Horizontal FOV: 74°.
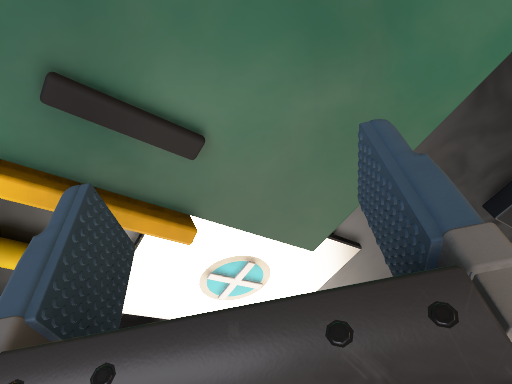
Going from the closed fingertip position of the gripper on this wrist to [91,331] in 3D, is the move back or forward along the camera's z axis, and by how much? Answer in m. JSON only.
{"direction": "back", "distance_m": 0.028}

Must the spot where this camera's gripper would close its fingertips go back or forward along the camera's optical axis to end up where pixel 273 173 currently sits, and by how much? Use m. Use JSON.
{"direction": "forward", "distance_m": 0.036}

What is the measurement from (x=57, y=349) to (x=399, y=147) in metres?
0.10

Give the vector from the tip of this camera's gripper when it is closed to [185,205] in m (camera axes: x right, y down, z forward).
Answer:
(-0.026, 0.007, 0.038)

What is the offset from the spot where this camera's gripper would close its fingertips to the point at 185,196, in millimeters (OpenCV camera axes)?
(-26, 2, 34)

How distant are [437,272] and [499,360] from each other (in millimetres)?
16

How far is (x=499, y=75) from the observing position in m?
0.25

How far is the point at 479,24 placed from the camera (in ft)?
0.45

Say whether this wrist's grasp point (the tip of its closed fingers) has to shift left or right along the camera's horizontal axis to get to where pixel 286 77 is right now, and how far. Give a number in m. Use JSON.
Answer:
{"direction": "right", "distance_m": 0.020}

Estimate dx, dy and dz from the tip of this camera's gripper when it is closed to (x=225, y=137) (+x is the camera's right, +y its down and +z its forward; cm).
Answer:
(-0.5, -2.3, 1.7)

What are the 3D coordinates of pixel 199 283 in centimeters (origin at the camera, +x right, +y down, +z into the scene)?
(-5.2, 8.4, 31.6)

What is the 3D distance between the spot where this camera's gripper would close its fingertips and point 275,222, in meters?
0.06

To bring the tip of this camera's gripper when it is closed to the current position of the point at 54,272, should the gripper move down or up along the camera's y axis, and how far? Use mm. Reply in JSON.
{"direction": "down", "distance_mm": 22}

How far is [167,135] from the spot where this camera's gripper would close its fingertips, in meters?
0.04

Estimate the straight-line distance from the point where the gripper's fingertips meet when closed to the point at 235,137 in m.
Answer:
0.03

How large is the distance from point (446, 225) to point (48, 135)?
138mm

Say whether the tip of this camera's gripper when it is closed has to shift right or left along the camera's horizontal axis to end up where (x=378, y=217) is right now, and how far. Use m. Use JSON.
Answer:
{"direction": "right", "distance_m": 0.049}

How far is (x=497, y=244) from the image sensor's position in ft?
0.23

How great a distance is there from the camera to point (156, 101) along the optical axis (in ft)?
0.43

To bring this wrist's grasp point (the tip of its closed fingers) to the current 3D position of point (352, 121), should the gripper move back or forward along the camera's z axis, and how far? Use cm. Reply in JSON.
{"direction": "forward", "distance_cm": 2.5}
